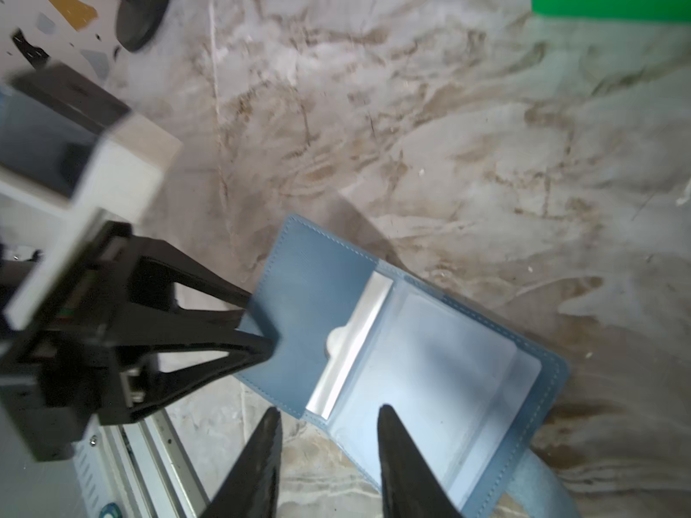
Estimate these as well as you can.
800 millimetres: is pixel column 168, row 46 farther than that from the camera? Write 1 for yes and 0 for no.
0
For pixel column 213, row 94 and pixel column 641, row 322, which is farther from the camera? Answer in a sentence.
Pixel column 213, row 94 is deeper.
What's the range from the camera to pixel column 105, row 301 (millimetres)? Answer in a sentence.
That's 126 millimetres.
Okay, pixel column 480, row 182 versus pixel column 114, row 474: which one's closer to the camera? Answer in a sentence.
Pretty sure it's pixel column 480, row 182.
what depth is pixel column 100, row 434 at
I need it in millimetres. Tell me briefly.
Roughly 278 millimetres.
